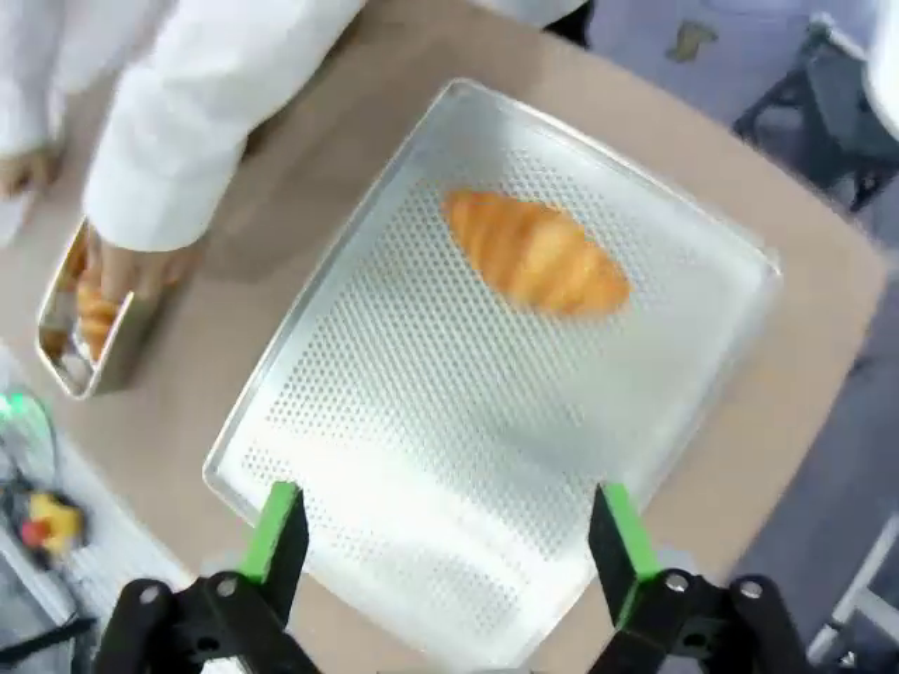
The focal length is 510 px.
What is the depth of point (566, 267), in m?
0.32
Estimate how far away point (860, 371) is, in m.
1.06
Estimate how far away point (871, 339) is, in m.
1.06
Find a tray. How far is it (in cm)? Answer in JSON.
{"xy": [447, 424], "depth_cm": 37.5}
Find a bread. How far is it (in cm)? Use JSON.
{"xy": [528, 249], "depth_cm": 32.2}
